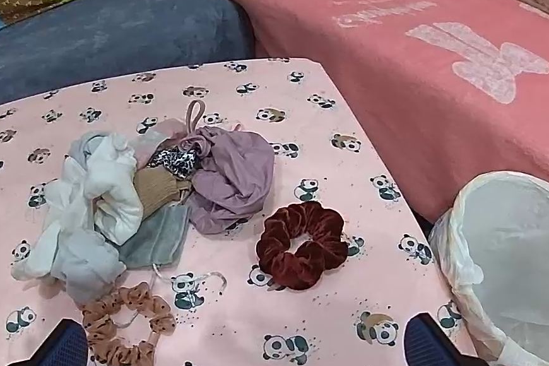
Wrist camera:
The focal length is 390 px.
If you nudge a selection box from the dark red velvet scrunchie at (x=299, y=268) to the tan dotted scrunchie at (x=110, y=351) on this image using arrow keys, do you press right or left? left
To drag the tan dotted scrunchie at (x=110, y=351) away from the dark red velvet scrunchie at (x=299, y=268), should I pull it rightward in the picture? no
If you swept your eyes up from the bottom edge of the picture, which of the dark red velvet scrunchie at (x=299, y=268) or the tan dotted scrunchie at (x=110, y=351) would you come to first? the tan dotted scrunchie
